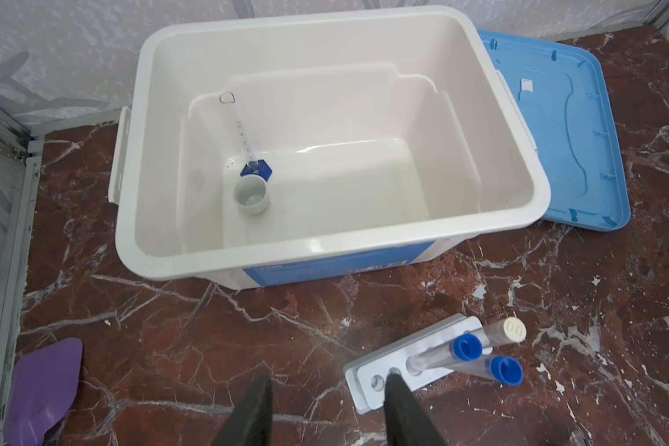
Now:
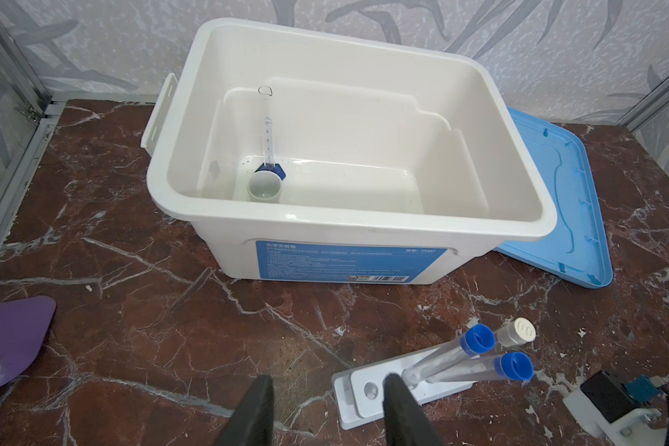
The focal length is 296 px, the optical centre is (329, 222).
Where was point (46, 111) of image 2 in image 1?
[29, 149]
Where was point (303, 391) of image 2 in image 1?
[317, 385]
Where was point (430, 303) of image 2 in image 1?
[433, 278]
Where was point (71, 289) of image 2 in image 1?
[92, 327]
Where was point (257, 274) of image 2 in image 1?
[257, 285]
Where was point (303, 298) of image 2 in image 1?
[306, 296]
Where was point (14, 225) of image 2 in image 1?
[28, 274]
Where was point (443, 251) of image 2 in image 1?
[433, 241]
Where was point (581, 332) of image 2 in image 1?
[595, 280]
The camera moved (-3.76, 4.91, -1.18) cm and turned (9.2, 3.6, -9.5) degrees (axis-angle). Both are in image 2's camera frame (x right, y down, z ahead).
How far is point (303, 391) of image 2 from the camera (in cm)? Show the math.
Match in image 1: (317, 385)
Lens distortion: small, but non-square pixels can throw off triangulation
Depth by eye: about 30.8 cm
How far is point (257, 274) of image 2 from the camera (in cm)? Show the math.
Match in image 1: (257, 285)
Lens distortion: small
Corrected for the turn = (257, 285) rotated by (-9.2, -3.6, 9.5) degrees = (219, 323)
Shift in y = 323 - 274 = 49 px
Pixels from centre = 323 - 222 = 101 px
Depth = (focal length * move down - pixels from centre * move ahead) / shift = (296 * 4.91 - 101 * (-1.18)) / 49 = (1453.36 - (-119.18)) / 49 = 1572.54 / 49 = 32.1 cm
